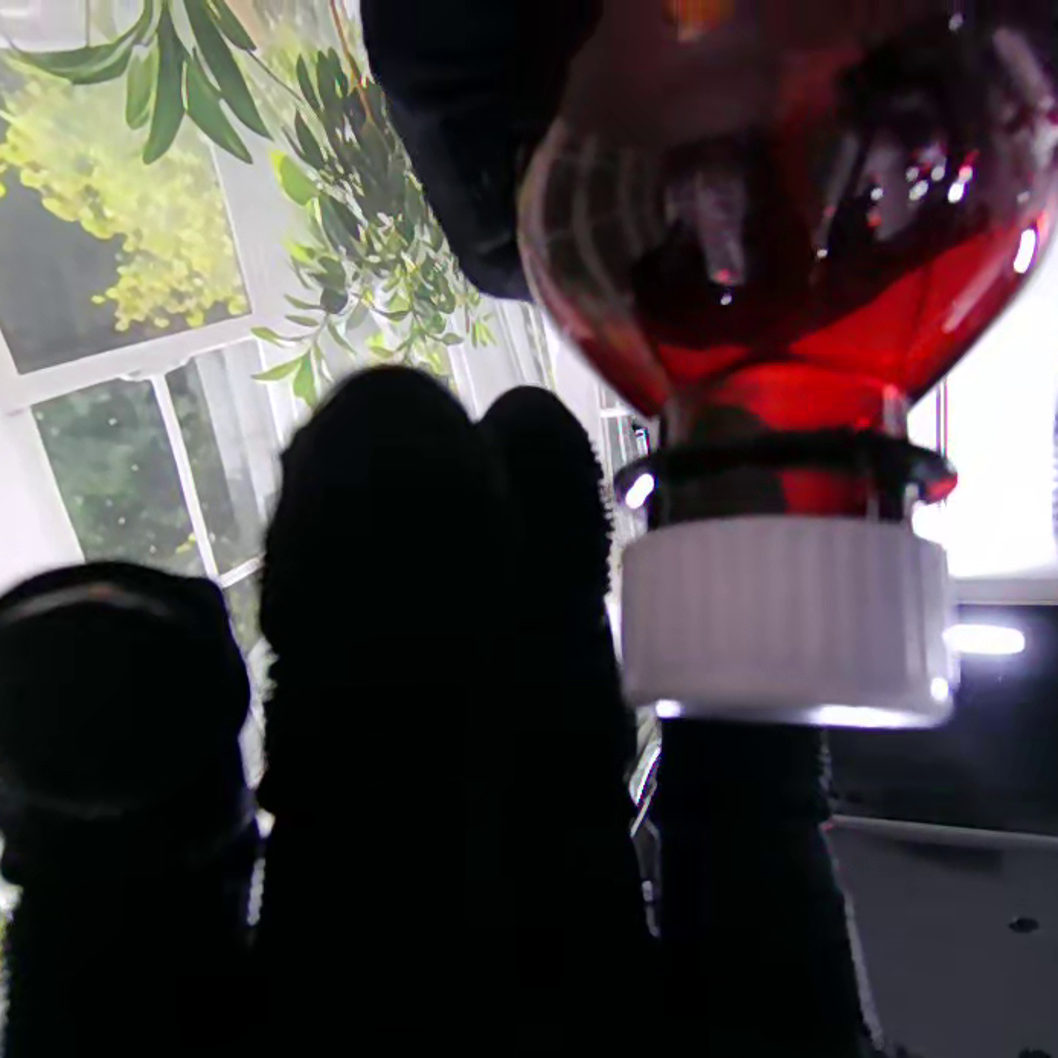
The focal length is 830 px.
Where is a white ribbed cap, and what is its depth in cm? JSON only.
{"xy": [788, 612], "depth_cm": 7.3}
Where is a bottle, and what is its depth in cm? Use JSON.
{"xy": [808, 211], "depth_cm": 7.8}
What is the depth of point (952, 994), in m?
2.458
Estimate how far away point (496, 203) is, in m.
0.111
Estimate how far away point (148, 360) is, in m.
0.562
